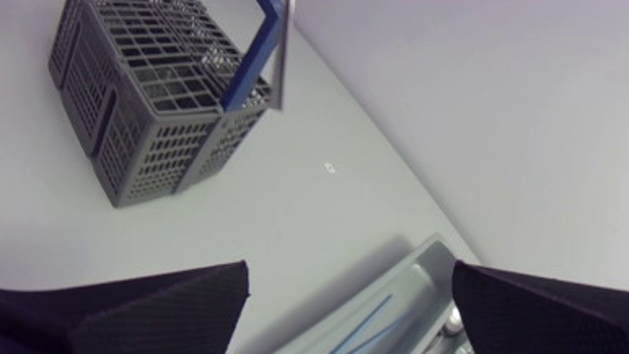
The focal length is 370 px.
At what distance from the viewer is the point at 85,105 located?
11.45 inches

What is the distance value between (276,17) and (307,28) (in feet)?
2.333

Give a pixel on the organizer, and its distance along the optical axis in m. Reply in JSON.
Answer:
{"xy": [387, 349], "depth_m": 0.384}

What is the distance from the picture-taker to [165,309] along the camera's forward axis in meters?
0.067

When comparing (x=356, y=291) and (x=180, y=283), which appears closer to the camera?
(x=180, y=283)

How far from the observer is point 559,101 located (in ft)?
1.895

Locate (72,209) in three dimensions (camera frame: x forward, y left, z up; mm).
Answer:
(268, 208, -27)

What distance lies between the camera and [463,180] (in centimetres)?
71.7

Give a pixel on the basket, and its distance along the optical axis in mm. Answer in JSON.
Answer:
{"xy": [158, 56], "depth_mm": 271}

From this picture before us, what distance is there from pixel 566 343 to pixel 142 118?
26.7 centimetres

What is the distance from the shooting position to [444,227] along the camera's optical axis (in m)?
0.688

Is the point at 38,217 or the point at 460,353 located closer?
the point at 38,217

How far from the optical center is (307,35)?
901 mm

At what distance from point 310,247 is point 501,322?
36.3 cm

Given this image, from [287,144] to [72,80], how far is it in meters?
0.313

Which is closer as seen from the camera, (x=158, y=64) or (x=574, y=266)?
(x=158, y=64)

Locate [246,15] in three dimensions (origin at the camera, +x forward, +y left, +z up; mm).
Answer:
(762, 157, 356)

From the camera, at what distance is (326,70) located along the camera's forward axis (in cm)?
83.4

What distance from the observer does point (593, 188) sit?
55.4 centimetres

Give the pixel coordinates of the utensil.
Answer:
(292,0)
